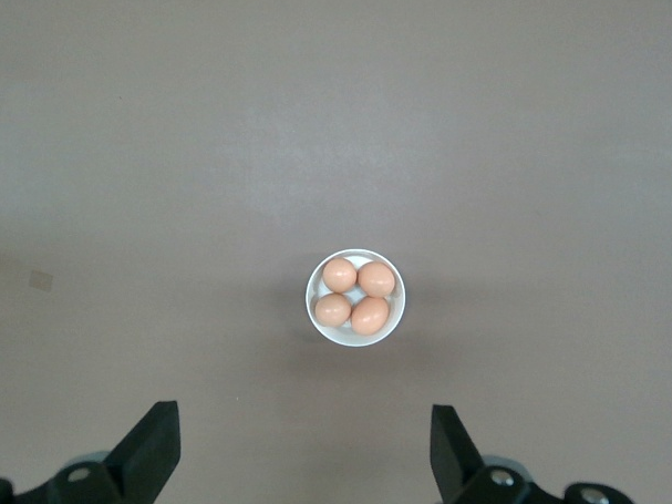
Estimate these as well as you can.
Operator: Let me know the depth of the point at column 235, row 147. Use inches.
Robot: Looks like 21.4 inches.
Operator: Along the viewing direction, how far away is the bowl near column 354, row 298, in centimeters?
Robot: It's about 53.9 centimeters away.
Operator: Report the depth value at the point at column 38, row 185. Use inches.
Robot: Roughly 21.7 inches from the viewpoint.
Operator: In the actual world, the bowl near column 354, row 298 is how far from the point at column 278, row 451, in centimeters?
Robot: approx 24.2 centimeters
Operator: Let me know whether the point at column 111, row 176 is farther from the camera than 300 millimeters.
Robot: yes
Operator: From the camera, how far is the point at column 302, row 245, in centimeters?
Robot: Roughly 55.5 centimeters.
